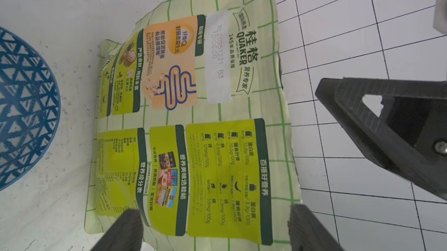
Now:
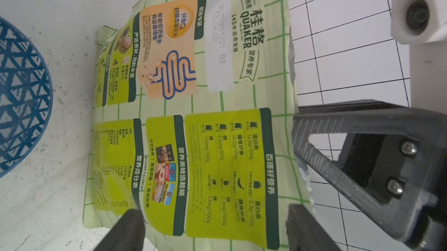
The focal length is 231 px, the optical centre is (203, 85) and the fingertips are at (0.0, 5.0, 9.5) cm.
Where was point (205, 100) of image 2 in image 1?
[204, 111]
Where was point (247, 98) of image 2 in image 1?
[243, 109]
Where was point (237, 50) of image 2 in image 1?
[234, 66]
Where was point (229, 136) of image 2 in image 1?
[226, 144]
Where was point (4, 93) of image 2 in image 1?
[13, 104]
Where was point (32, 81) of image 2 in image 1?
[41, 93]
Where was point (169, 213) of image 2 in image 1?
[172, 215]
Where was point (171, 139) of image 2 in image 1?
[173, 147]
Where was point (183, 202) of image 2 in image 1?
[184, 205]
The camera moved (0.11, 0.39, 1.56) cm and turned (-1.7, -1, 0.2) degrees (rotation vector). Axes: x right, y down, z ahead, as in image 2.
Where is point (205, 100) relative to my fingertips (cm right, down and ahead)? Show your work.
Same point in image 1: (204, 111)
Lens distortion: small
Corrected for the turn = (204, 111) rotated by (1.7, 1, -0.2) degrees = (208, 104)
Parallax in y = 104 - 100 = 4 px, too small to triangulate
Depth: about 15.2 cm
Right of the camera = (x - centre x) * depth / focal length = (205 - 203) * 15.2 / 231 = 0.1 cm
Down from the camera = (y - centre y) * depth / focal length = (100 - 85) * 15.2 / 231 = 1.0 cm
From the fingertips = (right, down, depth) - fingertips = (0.1, 1.0, 15.2) - (0.0, 5.0, 9.5) = (0.1, -4.0, 5.7) cm
Between the fingers? no
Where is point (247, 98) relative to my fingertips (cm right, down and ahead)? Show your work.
Same point in image 1: (243, 109)
Lens distortion: small
Corrected for the turn = (243, 109) rotated by (1.7, 1, -0.2) degrees = (247, 102)
Parallax in y = 102 - 98 = 4 px, too small to triangulate
Depth: about 14.1 cm
Right of the camera = (x - centre x) * depth / focal length = (247 - 203) * 14.1 / 231 = 2.7 cm
Down from the camera = (y - centre y) * depth / focal length = (98 - 85) * 14.1 / 231 = 0.8 cm
From the fingertips = (right, down, depth) - fingertips = (2.7, 0.8, 14.1) - (0.0, 5.0, 9.5) = (2.7, -4.2, 4.6) cm
Between the fingers? no
